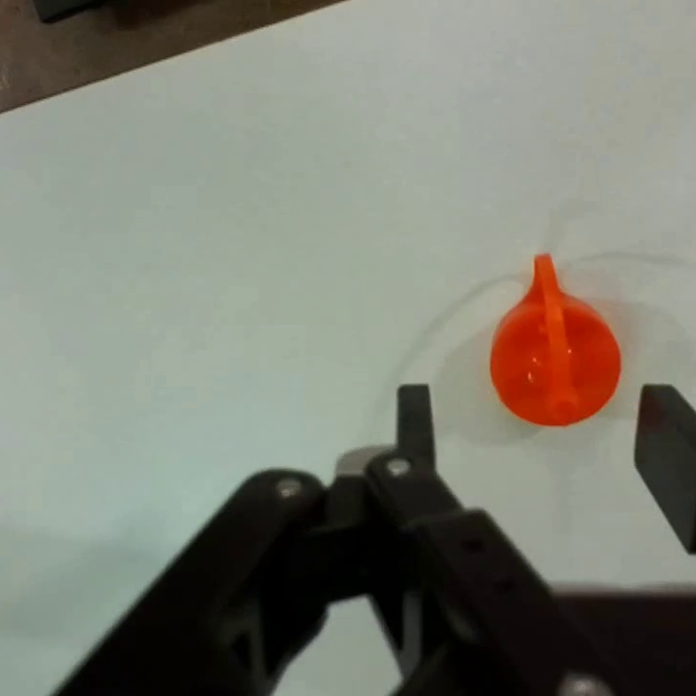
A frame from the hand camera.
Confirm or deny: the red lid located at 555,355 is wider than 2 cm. yes
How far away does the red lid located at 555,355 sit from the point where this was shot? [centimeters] about 21 cm
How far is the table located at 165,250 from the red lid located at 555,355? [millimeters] about 136 mm
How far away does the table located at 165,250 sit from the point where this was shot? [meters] about 0.24 m
